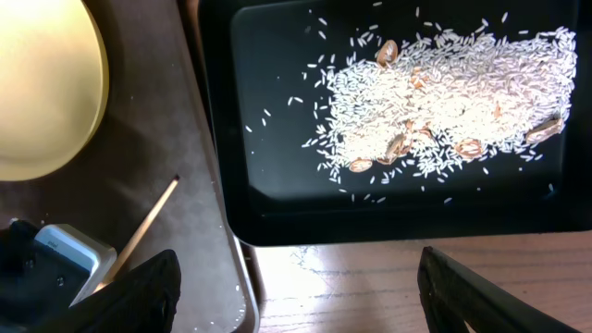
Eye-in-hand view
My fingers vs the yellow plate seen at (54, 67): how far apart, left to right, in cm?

Left by 19.7 centimeters

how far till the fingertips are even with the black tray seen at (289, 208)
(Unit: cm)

14.6 centimeters

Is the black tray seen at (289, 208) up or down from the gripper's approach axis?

Down

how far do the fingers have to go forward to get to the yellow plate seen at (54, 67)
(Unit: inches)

7.1 inches

